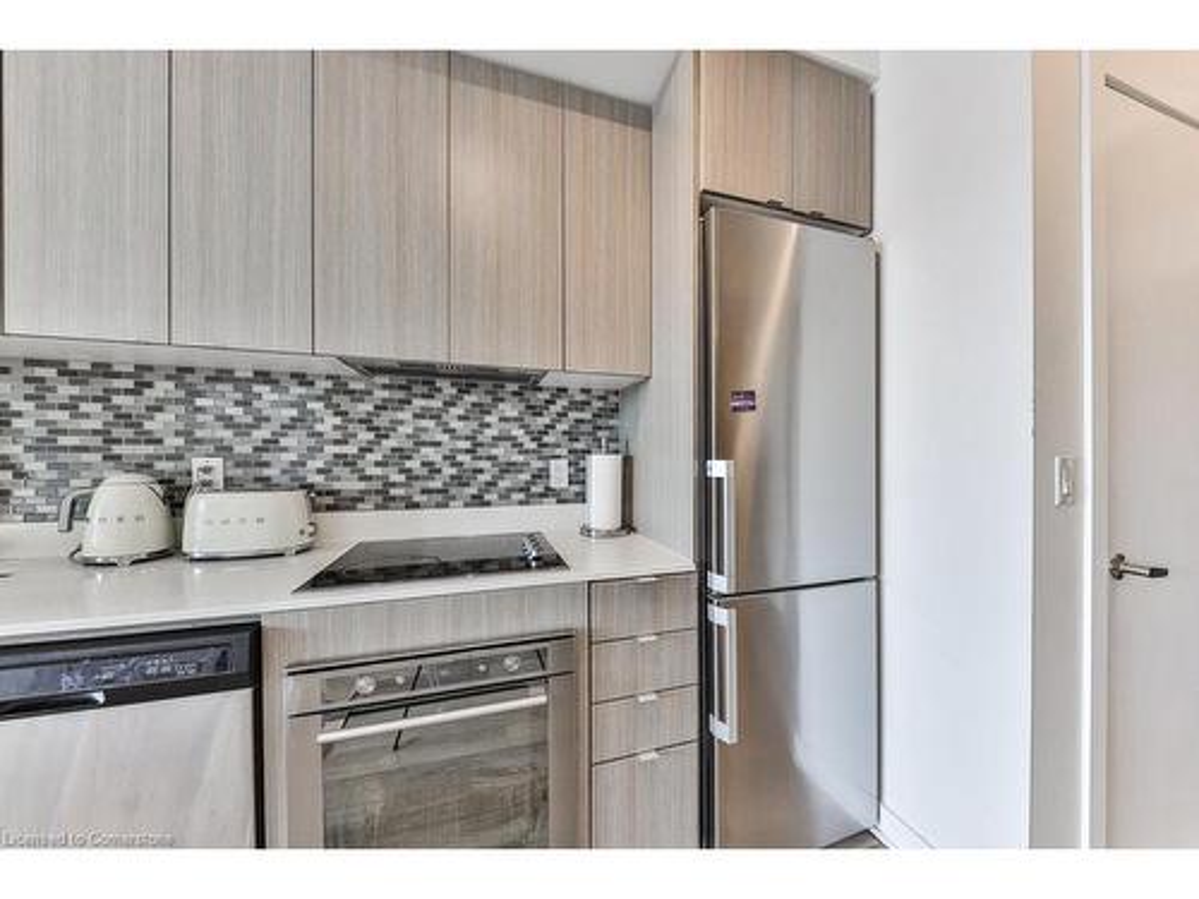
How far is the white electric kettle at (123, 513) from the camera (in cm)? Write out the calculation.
Edge pixels: (58, 519), (173, 519)
Physical size ~ 28.2 cm
Size in the image = 173 - 58 = 115 px
Focal length ~ 480 px
Distance from the camera = focal length * physical size / size in the image = 480 * 28.2 / 115 = 117.7 cm
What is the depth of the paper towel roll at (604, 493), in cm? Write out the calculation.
Edge pixels: (605, 453), (604, 534)
Physical size ~ 27.2 cm
Size in the image = sqrt((605 - 604)**2 + (534 - 453)**2) = 81 px
Distance from the camera = focal length * physical size / size in the image = 480 * 27.2 / 81 = 161.2 cm
